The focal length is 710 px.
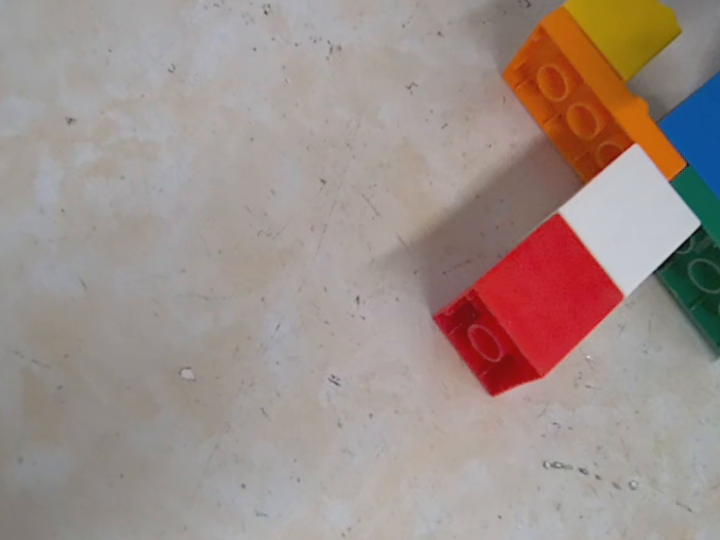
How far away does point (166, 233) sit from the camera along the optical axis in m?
0.21

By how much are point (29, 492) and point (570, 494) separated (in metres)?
0.17

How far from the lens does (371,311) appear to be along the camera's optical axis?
228mm

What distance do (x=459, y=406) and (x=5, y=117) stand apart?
0.531 ft

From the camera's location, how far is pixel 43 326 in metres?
0.19

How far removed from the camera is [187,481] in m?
0.20

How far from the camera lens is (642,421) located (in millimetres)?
252

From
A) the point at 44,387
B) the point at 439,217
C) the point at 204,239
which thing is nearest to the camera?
the point at 44,387

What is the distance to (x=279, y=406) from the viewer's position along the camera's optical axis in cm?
20.9

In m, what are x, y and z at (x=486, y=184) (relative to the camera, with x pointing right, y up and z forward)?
(0.041, 0.026, 0.254)

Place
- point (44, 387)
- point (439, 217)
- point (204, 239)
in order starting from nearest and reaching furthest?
point (44, 387), point (204, 239), point (439, 217)

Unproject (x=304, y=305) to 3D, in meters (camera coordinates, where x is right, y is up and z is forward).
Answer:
(-0.018, -0.011, 0.221)

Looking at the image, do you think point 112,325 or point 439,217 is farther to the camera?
point 439,217

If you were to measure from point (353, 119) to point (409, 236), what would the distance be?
4.1cm

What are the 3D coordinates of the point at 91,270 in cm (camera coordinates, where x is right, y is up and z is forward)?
(-7.9, -0.1, 20.1)

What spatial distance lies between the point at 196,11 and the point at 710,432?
0.720 feet

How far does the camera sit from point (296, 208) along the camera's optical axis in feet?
0.75

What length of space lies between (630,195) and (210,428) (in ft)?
0.45

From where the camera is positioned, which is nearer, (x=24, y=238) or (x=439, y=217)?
(x=24, y=238)

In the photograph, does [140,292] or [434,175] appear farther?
[434,175]

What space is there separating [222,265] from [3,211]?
0.214 feet

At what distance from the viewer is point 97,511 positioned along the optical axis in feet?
0.61

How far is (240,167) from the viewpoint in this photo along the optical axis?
0.740 feet
